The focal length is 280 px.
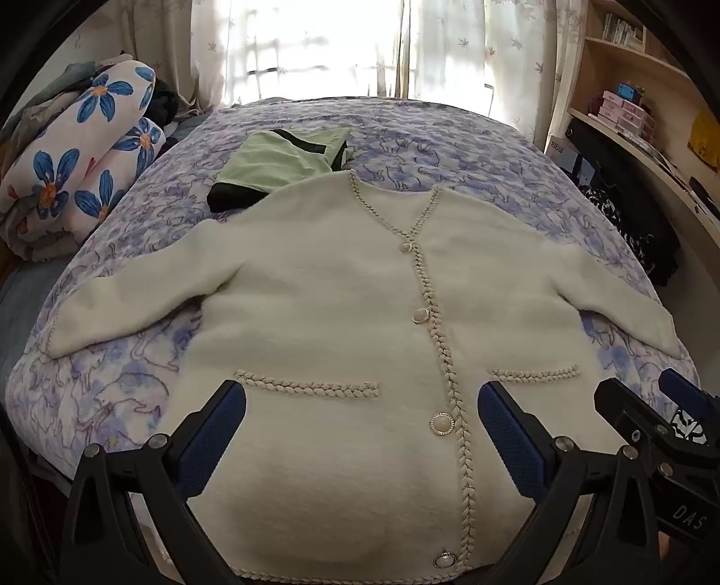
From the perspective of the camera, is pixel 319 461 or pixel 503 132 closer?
pixel 319 461

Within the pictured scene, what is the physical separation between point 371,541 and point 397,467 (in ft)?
0.23

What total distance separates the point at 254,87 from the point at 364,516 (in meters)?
1.67

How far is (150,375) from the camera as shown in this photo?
261 mm

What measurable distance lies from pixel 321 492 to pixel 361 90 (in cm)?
154.0

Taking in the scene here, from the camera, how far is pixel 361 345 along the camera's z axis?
293 mm

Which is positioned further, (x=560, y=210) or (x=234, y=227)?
(x=560, y=210)

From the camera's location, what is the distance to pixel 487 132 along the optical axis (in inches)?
32.30

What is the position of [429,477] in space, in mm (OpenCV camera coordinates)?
(60, 145, 197)

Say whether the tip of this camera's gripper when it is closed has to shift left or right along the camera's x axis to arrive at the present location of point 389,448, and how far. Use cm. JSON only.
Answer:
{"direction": "right", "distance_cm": 2.7}

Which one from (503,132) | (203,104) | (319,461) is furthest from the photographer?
(203,104)

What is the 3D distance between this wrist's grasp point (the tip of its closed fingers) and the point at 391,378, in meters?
0.14

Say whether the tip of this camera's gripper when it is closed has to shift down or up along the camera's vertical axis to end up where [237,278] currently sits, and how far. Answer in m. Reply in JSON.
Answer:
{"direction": "up", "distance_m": 0.072}

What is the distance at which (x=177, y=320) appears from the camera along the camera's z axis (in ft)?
1.05

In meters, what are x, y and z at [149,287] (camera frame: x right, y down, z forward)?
(-0.328, -0.029, 0.344)

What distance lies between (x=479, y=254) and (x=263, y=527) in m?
0.45

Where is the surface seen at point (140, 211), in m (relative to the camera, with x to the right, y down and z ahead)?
(-0.543, -0.235, 0.501)

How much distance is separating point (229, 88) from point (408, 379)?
1.58 metres

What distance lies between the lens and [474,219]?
0.47 m

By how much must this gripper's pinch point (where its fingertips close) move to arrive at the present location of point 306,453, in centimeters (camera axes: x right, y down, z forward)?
(-4.5, 9.3, 8.3)

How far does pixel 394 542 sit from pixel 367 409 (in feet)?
0.42

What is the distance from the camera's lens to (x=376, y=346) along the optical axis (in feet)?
0.96

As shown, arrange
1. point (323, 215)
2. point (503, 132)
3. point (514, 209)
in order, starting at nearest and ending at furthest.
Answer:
point (323, 215) → point (514, 209) → point (503, 132)

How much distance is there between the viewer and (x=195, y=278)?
1.082 feet

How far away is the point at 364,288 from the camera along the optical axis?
0.35 meters

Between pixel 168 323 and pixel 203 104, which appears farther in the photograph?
pixel 203 104

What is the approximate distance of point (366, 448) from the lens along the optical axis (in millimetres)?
218
